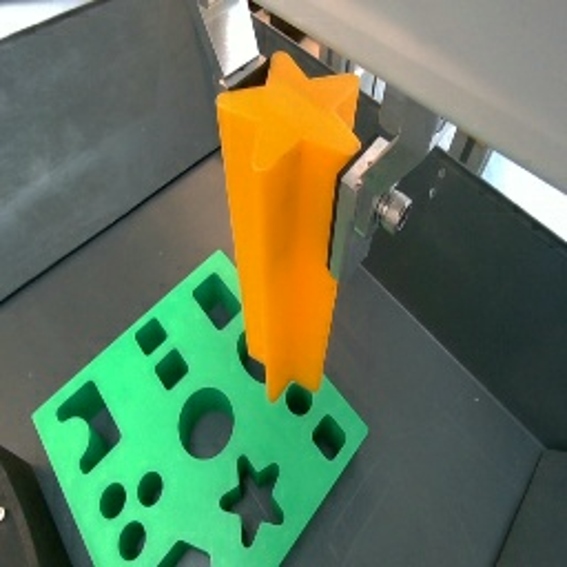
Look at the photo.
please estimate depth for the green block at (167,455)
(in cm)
About 32.0 cm

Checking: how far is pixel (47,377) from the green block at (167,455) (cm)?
About 18.9 cm

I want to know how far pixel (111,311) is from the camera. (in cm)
About 44.2 cm

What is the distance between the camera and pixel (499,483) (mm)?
About 366 mm

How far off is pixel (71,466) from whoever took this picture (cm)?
About 31.2 cm

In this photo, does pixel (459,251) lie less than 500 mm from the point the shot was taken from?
Yep

